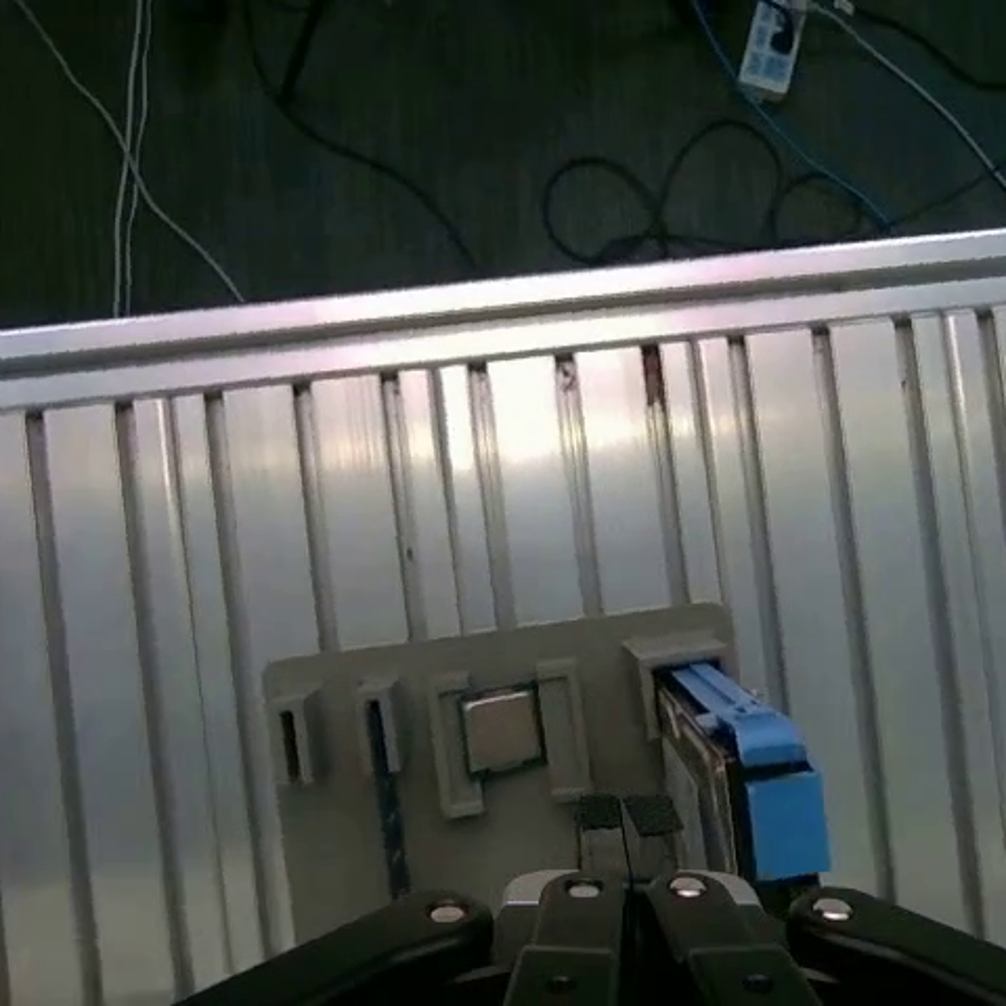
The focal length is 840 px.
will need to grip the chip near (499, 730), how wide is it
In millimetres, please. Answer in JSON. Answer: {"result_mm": 32}
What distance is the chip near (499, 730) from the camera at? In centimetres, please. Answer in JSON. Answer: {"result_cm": 35.7}
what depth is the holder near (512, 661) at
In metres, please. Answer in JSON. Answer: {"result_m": 0.366}
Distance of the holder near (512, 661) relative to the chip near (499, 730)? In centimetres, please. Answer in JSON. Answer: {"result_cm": 3.0}
